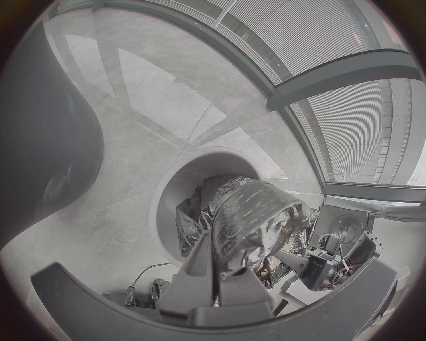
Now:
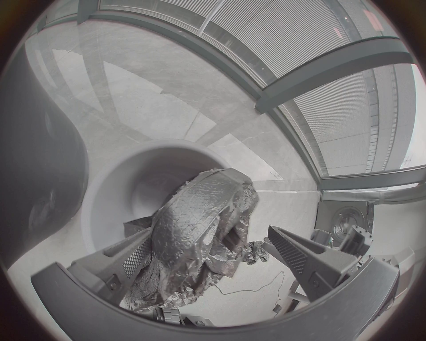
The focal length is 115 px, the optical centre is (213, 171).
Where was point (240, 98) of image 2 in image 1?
[252, 94]
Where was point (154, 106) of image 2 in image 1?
[169, 95]
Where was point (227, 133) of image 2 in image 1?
[237, 127]
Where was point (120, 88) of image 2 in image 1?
[136, 76]
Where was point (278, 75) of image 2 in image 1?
[294, 73]
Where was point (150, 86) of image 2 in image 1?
[166, 76]
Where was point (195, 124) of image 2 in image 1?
[206, 115]
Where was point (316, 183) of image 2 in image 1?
[320, 187]
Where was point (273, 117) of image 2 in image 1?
[283, 116]
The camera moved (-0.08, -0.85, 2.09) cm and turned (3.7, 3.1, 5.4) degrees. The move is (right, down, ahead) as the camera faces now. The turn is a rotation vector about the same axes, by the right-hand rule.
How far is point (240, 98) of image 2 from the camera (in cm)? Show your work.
Match in image 1: (252, 94)
Lens distortion: too large to triangulate
Depth ≈ 56.6 cm
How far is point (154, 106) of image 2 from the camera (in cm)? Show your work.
Match in image 1: (169, 95)
Lens distortion: too large to triangulate
Depth ≈ 33.9 cm
